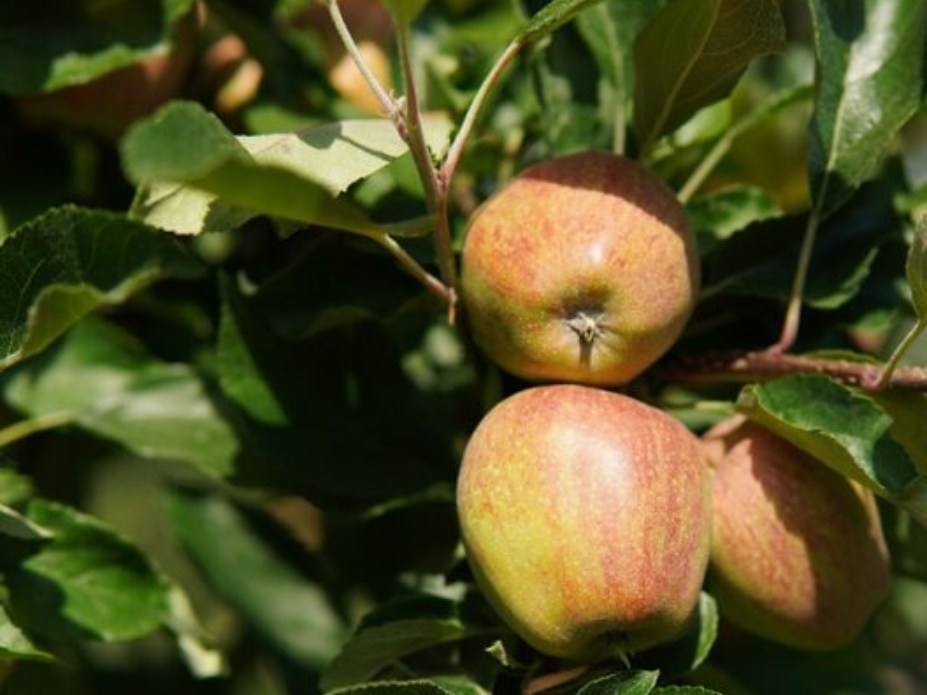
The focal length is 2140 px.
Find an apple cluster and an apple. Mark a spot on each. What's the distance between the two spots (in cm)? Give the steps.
Apple cluster: pixel (622, 462), depth ≈ 57.5 cm
Apple: pixel (587, 518), depth ≈ 56.9 cm
Gap across the image ≈ 1.8 cm
Depth gap = 57.5 - 56.9 = 0.6 cm
Distance = √(gap across the image² + depth gap²) = √(1.8² + 0.6²) = 1.9 cm
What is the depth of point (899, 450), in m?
0.598
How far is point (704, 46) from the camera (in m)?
0.623
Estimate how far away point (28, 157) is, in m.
0.716
